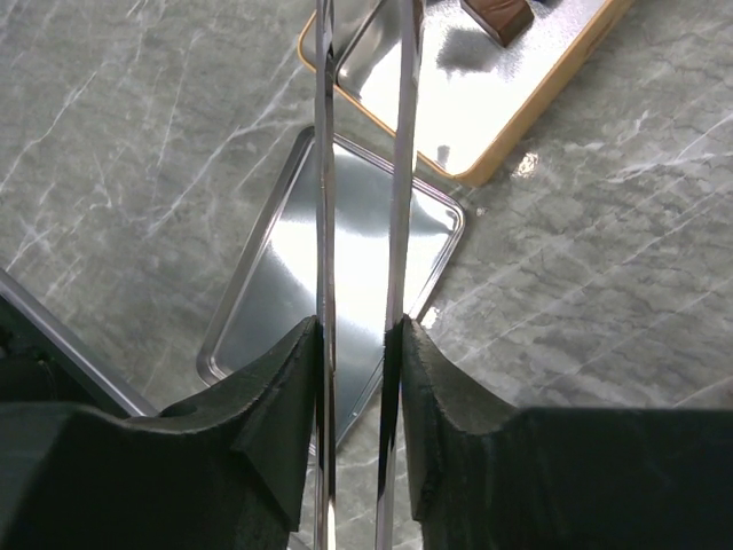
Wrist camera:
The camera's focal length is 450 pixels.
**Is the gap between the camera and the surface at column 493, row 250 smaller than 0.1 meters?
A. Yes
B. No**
B. No

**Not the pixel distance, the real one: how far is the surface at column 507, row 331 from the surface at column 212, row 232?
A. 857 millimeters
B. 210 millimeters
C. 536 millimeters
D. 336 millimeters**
B. 210 millimeters

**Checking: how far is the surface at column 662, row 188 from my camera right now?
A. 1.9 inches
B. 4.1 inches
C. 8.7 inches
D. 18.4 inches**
C. 8.7 inches

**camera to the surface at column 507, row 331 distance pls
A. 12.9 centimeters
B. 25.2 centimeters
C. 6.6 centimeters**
B. 25.2 centimeters

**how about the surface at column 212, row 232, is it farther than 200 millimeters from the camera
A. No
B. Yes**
B. Yes

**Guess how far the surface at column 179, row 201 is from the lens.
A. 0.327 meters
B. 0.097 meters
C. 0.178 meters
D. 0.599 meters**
A. 0.327 meters

